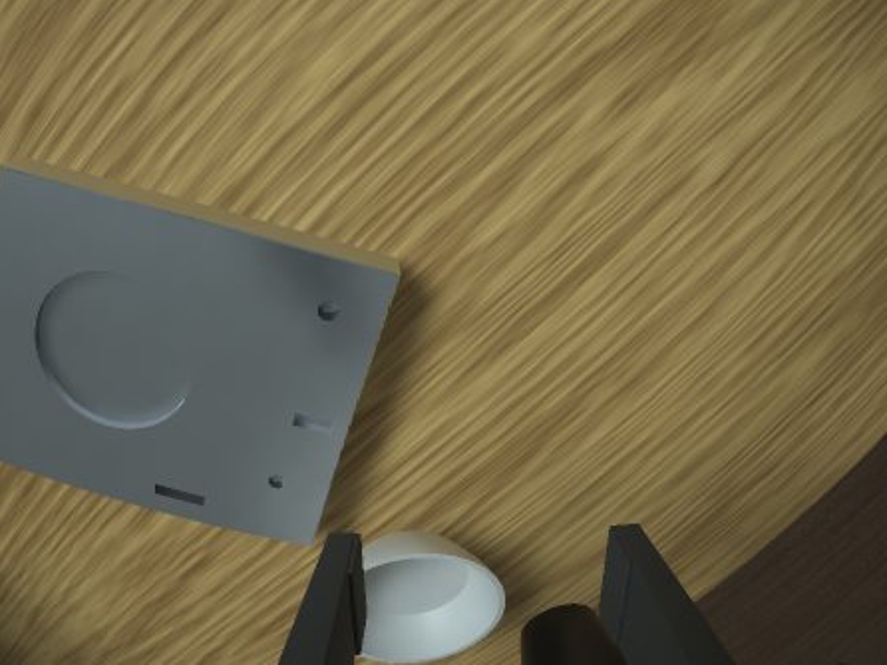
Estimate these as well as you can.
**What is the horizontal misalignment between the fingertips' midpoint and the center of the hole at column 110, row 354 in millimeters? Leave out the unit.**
100

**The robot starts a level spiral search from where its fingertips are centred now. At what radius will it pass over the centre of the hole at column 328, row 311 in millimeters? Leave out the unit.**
47

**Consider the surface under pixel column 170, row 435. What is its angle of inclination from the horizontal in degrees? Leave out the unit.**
0

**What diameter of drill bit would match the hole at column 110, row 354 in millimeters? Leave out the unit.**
52

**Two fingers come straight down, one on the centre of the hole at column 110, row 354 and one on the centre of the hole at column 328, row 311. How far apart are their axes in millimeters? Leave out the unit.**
66

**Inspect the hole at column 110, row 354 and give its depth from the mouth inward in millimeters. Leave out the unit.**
3

